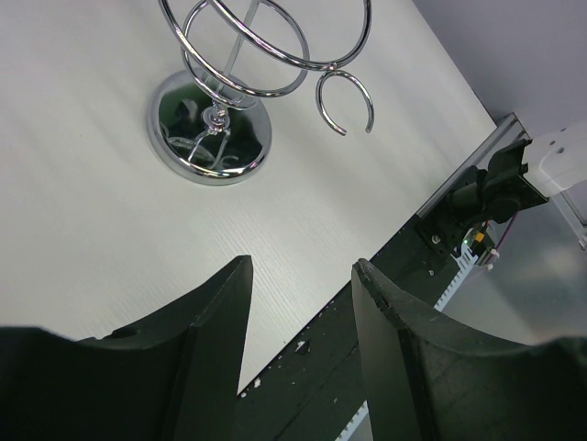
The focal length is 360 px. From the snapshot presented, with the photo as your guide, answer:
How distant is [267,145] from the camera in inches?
17.65

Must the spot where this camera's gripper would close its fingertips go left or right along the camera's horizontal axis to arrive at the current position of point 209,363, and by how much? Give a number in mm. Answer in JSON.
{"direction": "left", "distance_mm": 23}

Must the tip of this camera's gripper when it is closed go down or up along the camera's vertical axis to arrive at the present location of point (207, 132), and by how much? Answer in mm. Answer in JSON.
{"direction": "up", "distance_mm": 120}

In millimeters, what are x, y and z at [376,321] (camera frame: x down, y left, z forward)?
(28, -22, 101)

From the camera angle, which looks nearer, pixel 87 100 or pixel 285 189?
pixel 87 100

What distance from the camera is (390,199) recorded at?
20.99 inches

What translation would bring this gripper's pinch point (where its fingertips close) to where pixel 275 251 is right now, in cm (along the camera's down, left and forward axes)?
(1.7, 2.8, 28.3)

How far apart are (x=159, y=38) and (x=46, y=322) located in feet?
1.111

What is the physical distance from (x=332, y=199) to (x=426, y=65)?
360mm

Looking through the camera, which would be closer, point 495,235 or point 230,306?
point 230,306

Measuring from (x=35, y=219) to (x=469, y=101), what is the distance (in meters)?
0.715

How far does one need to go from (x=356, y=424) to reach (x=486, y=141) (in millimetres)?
551

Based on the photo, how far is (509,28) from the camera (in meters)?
0.659

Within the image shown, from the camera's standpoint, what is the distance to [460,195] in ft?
1.786

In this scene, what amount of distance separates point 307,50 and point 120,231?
0.823 feet

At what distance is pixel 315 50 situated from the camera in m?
0.540

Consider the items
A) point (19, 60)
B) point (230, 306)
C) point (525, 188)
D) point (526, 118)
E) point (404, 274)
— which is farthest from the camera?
point (526, 118)

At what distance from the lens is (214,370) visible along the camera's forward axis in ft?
0.299

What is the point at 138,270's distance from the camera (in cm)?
36.0

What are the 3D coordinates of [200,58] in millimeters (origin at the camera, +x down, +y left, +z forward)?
(-105, 63, 231)

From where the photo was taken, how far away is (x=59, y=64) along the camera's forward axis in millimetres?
376

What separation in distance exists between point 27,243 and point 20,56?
194 millimetres

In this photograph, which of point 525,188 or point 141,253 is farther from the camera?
point 525,188

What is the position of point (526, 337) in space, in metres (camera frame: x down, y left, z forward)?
(0.192, -0.377, 0.586)

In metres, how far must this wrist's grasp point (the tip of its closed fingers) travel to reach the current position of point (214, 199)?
0.286

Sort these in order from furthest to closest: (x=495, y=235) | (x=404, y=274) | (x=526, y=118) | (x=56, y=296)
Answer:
1. (x=526, y=118)
2. (x=495, y=235)
3. (x=404, y=274)
4. (x=56, y=296)

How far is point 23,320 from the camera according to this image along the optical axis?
0.310m
